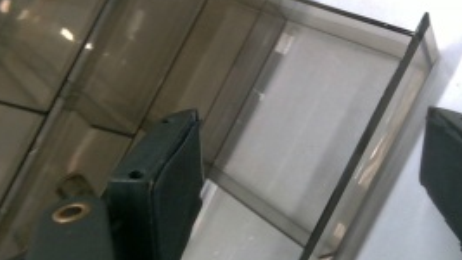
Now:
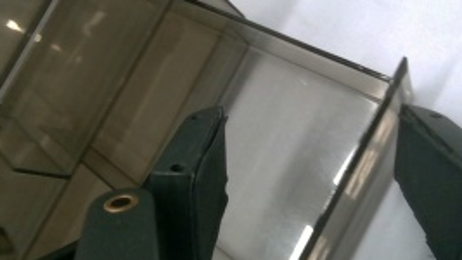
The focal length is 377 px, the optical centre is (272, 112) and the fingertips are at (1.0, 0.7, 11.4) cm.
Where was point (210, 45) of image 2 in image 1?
[248, 27]
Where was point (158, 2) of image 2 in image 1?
out of view
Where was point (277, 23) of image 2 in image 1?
out of view
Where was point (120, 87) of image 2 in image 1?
[167, 72]
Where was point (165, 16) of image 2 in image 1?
[208, 2]
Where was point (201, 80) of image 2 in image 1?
[242, 58]
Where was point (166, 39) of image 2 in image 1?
[208, 27]
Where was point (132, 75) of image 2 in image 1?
[176, 62]
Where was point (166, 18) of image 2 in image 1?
[209, 3]
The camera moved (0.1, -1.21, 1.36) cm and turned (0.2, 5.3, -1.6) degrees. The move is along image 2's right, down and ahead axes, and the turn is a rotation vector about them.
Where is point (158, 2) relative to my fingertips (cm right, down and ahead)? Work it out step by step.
Match in image 1: out of view, so can't triangulate
Depth by eye ≈ 12.1 cm
Right of the camera = (x - centre x) × depth / focal length = (158 - 272) × 12.1 / 377 = -3.7 cm
Down from the camera = (y - centre y) × depth / focal length = (2 - 112) × 12.1 / 377 = -3.5 cm
From the fingertips = (right, down, depth) - fingertips = (-3.7, -3.5, 12.1) - (1.0, 0.7, 11.4) = (-4.7, -4.2, 0.7) cm
Would the fingertips close on that exact spot? no
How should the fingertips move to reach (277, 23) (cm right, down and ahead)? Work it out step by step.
Match in image 1: out of view, so can't triangulate
Depth by eye ≈ 15.2 cm
Right of the camera = (x - centre x) × depth / focal length = (277 - 272) × 15.2 / 377 = 0.2 cm
Down from the camera = (y - centre y) × depth / focal length = (23 - 112) × 15.2 / 377 = -3.6 cm
From the fingertips = (right, down, depth) - fingertips = (0.2, -3.6, 15.2) - (1.0, 0.7, 11.4) = (-0.8, -4.3, 3.8) cm
Would the fingertips close on that exact spot? no
